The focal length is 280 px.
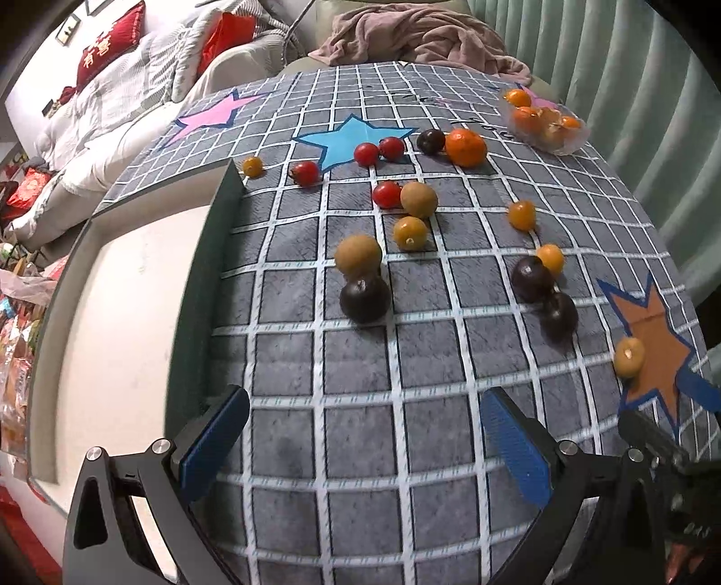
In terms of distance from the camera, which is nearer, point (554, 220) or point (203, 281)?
point (203, 281)

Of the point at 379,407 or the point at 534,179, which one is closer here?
the point at 379,407

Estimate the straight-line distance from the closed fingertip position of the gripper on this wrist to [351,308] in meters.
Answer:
0.036

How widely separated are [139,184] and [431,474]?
44.6 cm

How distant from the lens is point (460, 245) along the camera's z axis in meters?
0.174

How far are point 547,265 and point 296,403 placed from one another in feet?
0.564

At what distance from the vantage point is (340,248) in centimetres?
15.2

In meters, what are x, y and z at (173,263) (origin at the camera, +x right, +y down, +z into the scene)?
(-0.148, -0.035, 0.178)

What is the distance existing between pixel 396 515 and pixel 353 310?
105 millimetres

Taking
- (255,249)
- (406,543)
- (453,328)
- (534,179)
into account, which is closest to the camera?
(406,543)

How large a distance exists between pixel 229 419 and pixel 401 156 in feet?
0.775

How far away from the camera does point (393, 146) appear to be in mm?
211

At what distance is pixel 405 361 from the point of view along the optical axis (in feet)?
0.460

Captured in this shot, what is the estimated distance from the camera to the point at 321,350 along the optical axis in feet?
0.475

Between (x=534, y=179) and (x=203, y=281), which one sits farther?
(x=534, y=179)

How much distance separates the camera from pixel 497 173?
0.213 meters

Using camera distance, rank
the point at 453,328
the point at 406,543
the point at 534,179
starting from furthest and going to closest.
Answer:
1. the point at 534,179
2. the point at 453,328
3. the point at 406,543

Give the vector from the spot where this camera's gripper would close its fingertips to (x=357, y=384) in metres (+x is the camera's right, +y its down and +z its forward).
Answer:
(-0.003, 0.004, 0.005)

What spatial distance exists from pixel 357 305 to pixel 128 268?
21.4 centimetres

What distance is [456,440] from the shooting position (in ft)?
0.392

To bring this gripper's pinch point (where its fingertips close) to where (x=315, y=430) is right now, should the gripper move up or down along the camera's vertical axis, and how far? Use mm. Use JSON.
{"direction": "down", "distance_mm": 25}

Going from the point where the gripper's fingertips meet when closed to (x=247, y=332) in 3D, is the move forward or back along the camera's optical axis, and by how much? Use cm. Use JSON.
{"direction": "forward", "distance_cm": 2.0}

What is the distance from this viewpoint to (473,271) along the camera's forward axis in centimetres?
16.4

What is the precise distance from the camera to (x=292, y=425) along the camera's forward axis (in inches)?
4.99

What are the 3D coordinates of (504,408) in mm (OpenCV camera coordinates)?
(51, 36, 87)

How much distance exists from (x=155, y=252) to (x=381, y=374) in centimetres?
20.9

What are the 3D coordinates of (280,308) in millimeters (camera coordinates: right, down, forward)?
(-49, 0, 157)
